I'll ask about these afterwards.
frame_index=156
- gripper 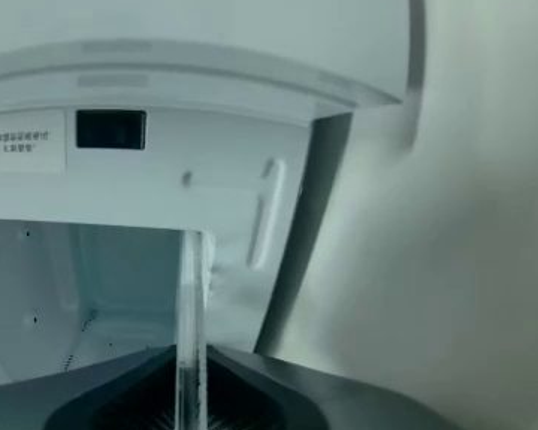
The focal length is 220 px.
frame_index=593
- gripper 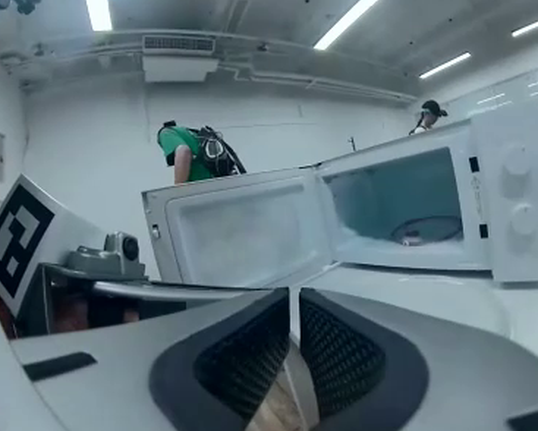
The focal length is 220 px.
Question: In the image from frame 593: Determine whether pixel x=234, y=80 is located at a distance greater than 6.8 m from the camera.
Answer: No

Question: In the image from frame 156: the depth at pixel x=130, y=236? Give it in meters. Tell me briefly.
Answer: Its depth is about 0.302 m.

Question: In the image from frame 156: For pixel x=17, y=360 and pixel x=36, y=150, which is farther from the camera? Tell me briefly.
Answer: It would be pixel x=17, y=360.

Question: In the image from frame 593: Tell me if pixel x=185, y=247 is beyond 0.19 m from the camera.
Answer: Yes

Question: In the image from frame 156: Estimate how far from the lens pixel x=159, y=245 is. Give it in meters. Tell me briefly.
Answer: Maybe 0.326 m.

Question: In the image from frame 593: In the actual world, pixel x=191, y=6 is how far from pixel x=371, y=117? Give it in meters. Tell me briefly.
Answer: Around 4.107 m, point to point.

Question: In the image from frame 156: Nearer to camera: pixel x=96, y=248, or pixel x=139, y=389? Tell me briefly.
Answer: Pixel x=139, y=389 is closest.

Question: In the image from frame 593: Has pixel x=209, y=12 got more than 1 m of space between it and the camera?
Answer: Yes

